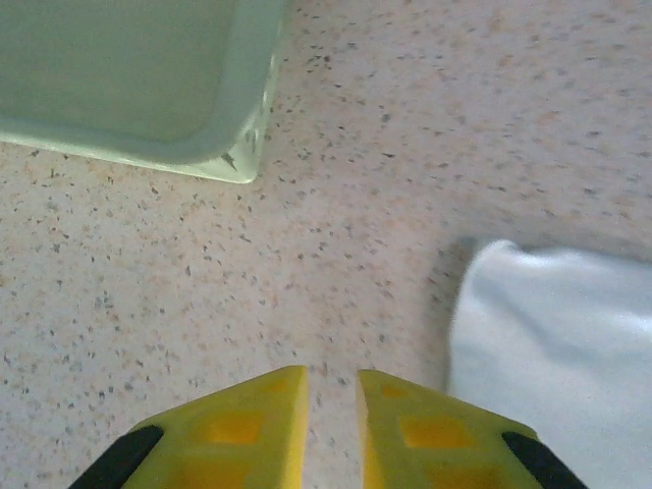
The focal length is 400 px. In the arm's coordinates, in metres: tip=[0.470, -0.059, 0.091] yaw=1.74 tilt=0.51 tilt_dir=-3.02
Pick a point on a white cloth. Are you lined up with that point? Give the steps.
White cloth: pixel (551, 335)
Where the gripper would land: (328, 329)
Error right in the image ≈ 0.098 m
Error up in the image ≈ -0.004 m
Image right, in the arm's axes = (cos(yaw), sin(yaw)) = (cos(1.74), sin(1.74)) = (-0.168, 0.986)
Image up, in the arm's axes = (-sin(yaw), cos(yaw)) = (-0.986, -0.168)
Move = error right × image right + error up × image up = 0.098 × (-0.168, 0.986) + (-0.004) × (-0.986, -0.168) = (-0.013, 0.097) m
Goal = tip + move = (0.470, -0.059) + (-0.013, 0.097) = (0.457, 0.038) m
Length of the move = √((-0.013)² + 0.097²) = 0.098 m
Lined up (within 0.02 m)? 0.098 ≥ 0.02, so no
